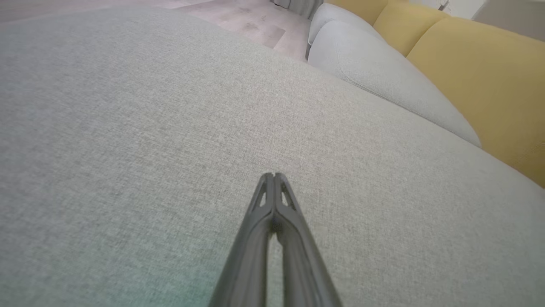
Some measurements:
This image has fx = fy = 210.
**Question:** How far off is the spot at (165, 40) from whoever took this picture, in centimetres? Format: JSON
**Answer:** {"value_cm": 24.6}

**Question:** What's the distance from my viewpoint to the spot at (73, 154), in centimetres? Format: JSON
**Answer:** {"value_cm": 12.1}

**Question:** distance from the spot at (73, 154) to the spot at (349, 155), in centimetres? Format: JSON
**Answer:** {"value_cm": 21.4}

**Question:** Please give distance of the spot at (430, 225) from the spot at (105, 206). (Unit: centimetres) Format: JSON
**Answer:** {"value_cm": 24.4}

**Question:** How far off is the spot at (213, 236) from the spot at (408, 178), in centimetres? Format: JSON
**Answer:** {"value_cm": 20.0}

**Question:** between the spot at (430, 225) and the spot at (408, 178) which is further from camera
Format: JSON
**Answer:** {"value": "spot at (408, 178)"}

